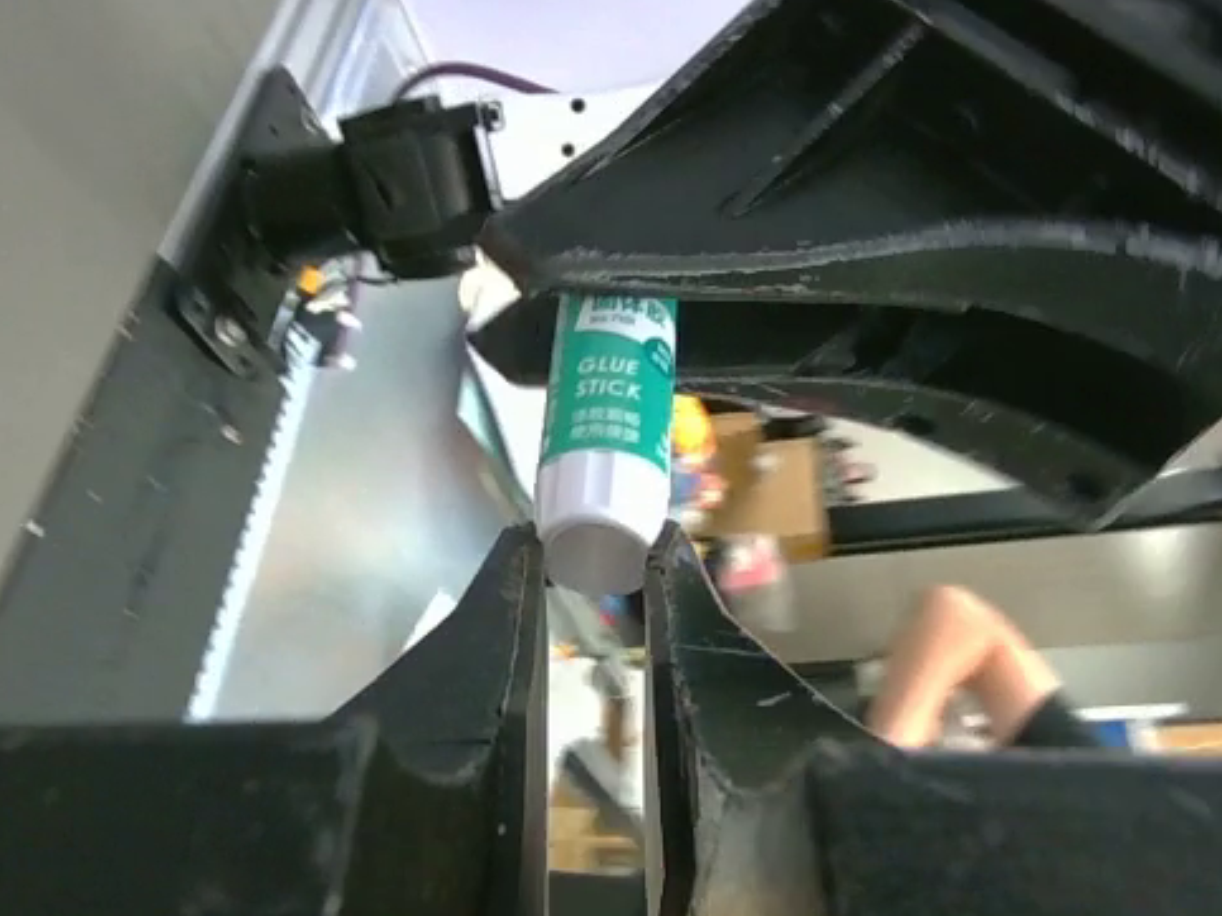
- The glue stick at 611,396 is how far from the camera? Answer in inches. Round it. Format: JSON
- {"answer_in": 5}
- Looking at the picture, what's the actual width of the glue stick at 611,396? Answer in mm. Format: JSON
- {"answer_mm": 18}
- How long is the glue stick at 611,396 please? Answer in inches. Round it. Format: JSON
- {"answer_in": 2}
